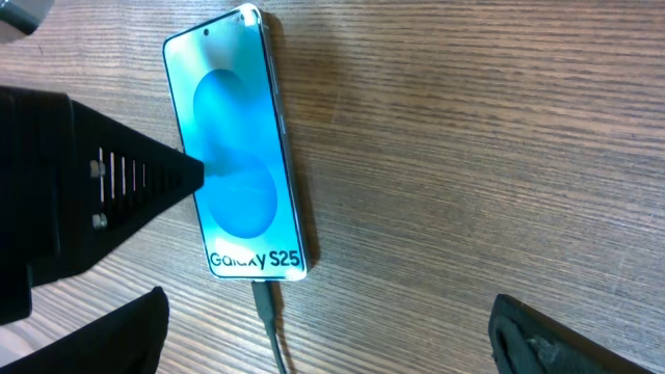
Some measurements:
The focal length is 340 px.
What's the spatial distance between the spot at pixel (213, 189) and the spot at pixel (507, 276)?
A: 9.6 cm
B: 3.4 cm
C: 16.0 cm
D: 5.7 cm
C
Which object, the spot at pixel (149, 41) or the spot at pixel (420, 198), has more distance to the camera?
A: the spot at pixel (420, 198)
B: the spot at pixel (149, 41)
B
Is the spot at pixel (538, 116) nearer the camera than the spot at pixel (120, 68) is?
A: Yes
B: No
A
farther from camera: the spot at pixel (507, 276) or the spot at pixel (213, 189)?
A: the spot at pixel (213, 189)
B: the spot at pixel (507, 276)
A
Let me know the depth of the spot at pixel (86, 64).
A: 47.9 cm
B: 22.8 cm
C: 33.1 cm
B
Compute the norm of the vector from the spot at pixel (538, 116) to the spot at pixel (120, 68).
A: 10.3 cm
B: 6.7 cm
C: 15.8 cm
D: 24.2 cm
D
